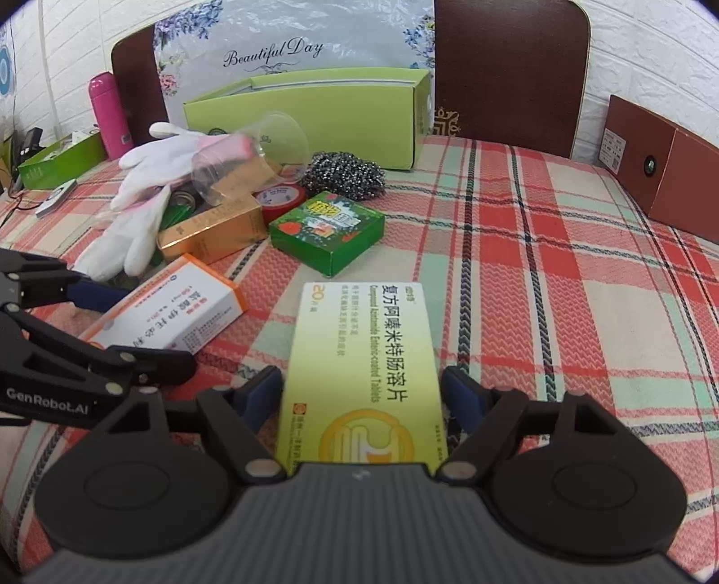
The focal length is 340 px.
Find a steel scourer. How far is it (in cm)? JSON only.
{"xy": [344, 178], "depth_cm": 26.6}
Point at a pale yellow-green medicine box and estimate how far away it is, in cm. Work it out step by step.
Pixel: (364, 373)
Opposite edges: (286, 377), (438, 375)
Span in pixels = √((438 − 286)² + (377 − 375)²) = 152 px
True span ≈ 6.0 cm
Depth = focal length × true span / span in pixels = 340 × 6.0 / 152 = 13.4 cm
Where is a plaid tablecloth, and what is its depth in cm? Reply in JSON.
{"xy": [539, 270], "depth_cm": 21.7}
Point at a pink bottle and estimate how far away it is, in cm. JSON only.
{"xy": [108, 115], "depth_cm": 46.1}
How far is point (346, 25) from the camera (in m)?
0.350
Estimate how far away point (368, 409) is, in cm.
11.7
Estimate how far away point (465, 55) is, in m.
0.343
